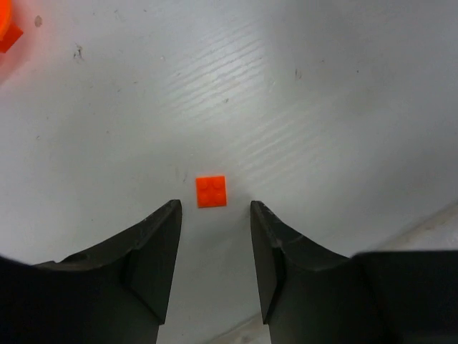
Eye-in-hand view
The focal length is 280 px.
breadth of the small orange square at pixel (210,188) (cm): 1.6
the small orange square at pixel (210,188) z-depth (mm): 155
